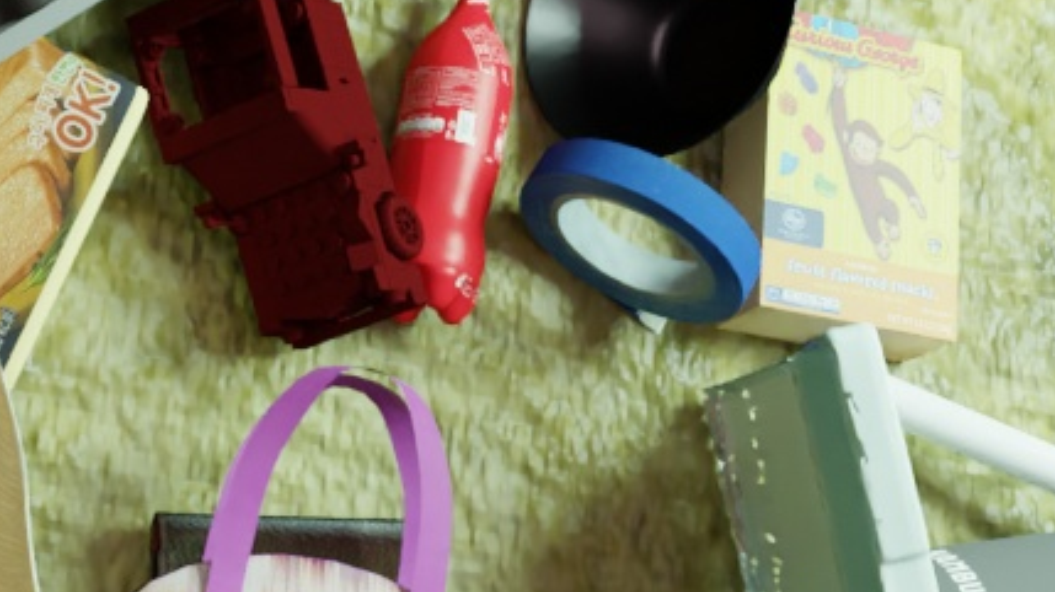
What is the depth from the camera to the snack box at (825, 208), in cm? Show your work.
Edge pixels: (808, 13), (808, 340)
Actual size across the line of sight: about 13.4 cm
Size in the image = 340 - 13 = 327 px
Focal length: about 2260 px
Depth = focal length * actual size / size in the image = 2260 * 13.4 / 327 = 92.6 cm
